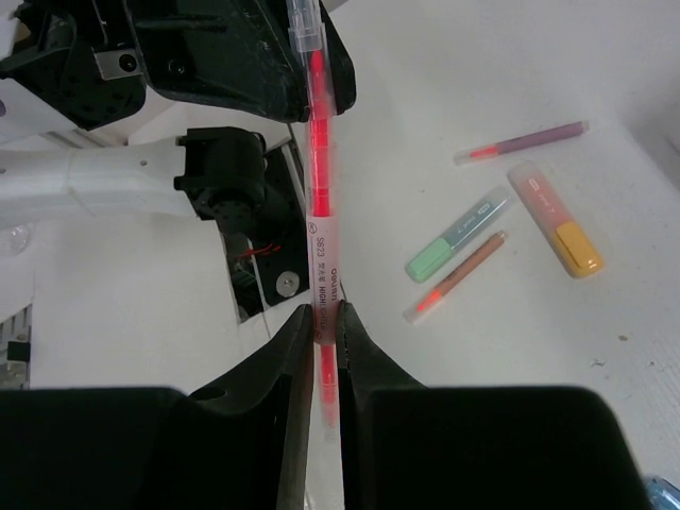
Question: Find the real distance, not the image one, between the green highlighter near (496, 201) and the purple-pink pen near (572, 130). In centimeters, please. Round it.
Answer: roughly 9cm

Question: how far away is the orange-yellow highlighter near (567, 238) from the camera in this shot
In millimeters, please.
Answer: It's 347mm away.

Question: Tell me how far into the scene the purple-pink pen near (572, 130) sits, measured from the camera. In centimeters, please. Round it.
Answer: Depth: 38cm.

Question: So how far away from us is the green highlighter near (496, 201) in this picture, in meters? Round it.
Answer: The green highlighter near (496, 201) sits about 0.39m away.

